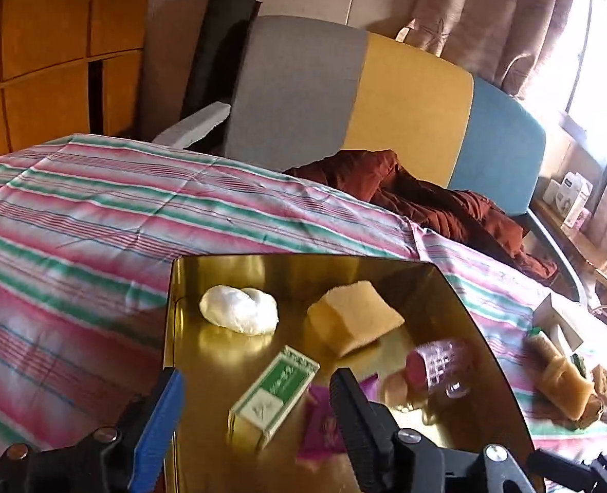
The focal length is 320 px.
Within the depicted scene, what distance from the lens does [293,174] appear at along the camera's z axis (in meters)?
0.622

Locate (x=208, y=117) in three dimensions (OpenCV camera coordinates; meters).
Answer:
(-0.247, -0.363, 0.798)

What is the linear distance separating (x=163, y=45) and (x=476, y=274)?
1.362 m

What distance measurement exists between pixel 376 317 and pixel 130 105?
1.286 metres

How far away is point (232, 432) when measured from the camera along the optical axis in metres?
0.186

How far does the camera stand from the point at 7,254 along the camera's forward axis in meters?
0.254

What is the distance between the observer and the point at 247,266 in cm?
28.0

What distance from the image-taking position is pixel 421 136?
36.68 inches

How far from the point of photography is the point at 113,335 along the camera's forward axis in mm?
225

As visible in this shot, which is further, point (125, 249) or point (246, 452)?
point (125, 249)

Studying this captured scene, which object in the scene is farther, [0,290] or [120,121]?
[120,121]

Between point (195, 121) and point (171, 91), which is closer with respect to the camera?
point (195, 121)

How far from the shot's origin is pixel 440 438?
22.3 cm

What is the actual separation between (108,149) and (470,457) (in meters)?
0.650

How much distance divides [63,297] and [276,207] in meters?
0.295

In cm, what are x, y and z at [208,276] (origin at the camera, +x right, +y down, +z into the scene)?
(-8.4, 2.6, 27.1)

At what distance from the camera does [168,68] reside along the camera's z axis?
110.2 centimetres

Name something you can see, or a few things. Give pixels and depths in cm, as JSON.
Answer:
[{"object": "green-white box", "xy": [274, 394], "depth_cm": 19.2}, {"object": "pink textured pack", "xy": [435, 365], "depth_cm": 24.5}, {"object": "gold tray", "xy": [484, 357], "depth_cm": 25.0}, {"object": "cloth", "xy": [57, 239], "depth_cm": 29.6}, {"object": "yellow sponge cake", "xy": [353, 317], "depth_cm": 26.5}, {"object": "red garment", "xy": [443, 198], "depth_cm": 63.4}]
